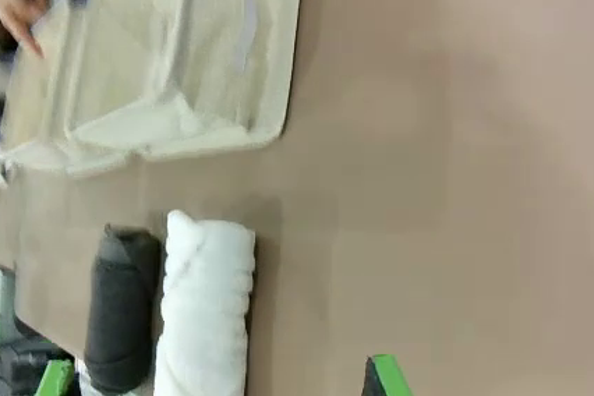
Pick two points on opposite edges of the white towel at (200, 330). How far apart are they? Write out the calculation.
True span ≈ 7.4 cm
Endpoints: (164, 328), (246, 334)
Apparent span = √((246 - 164)² + (334 - 328)²) = 82 px
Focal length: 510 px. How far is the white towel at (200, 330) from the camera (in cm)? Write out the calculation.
Depth = focal length · true span / apparent span = 510 · 7.4 / 82 = 46.0 cm
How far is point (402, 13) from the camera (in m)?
0.368
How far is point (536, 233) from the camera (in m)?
0.274
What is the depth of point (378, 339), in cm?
36.3
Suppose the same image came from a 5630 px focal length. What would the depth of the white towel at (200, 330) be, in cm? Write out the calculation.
Depth = focal length · true span / apparent span = 5630 · 7.4 / 82 = 508.1 cm
